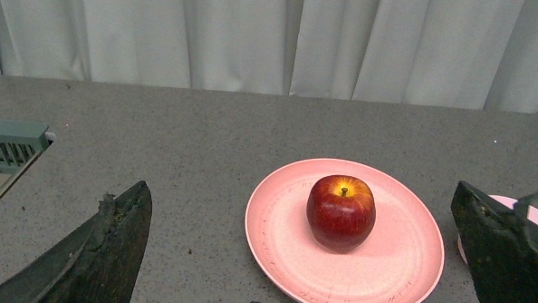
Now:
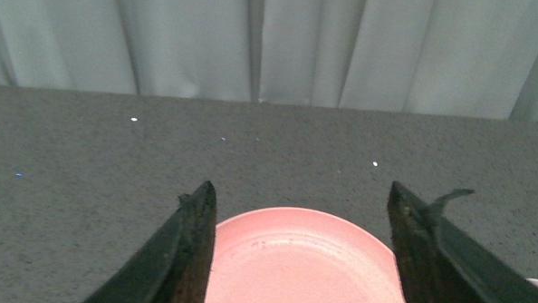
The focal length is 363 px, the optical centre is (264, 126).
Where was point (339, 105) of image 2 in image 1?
[352, 98]
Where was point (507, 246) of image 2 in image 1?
[480, 188]
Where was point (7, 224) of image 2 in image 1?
[121, 172]
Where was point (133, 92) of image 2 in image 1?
[188, 87]
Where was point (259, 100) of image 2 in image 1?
[290, 93]
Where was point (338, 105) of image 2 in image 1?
[351, 98]
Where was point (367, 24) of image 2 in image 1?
[375, 33]
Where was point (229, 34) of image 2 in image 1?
[270, 41]
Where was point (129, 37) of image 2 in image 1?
[189, 42]
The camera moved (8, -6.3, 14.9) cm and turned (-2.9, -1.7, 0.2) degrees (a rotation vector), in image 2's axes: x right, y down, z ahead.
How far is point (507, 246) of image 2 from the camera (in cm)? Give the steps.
Match in image 1: (480, 188)
Lens distortion: small
Corrected for the turn = (480, 188) rotated by (2.9, 1.7, -0.2) degrees = (493, 169)
Disparity in y = 169 - 246 = -77 px
Pixels from centre = 169 - 126 = 43 px
Depth = (focal length * move down - pixels from centre * move ahead) / disparity = (363 * (-6.3) - 43 * 14.9) / (-77) = (-2286.9 - 640.7) / (-77) = -2927.6 / (-77) = 38.0 cm
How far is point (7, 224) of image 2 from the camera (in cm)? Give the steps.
Match in image 1: (121, 172)
Lens distortion: small
Corrected for the turn = (121, 172) rotated by (2.9, 1.7, -0.2) degrees = (134, 154)
Disparity in x = 134 - 7 = 127 px
Pixels from centre = 134 - 264 = -130 px
Depth = (focal length * move right - pixels from centre * move ahead) / disparity = (363 * 8 - (-130) * 14.9) / 127 = (2904 - (-1937)) / 127 = 4841 / 127 = 38.1 cm
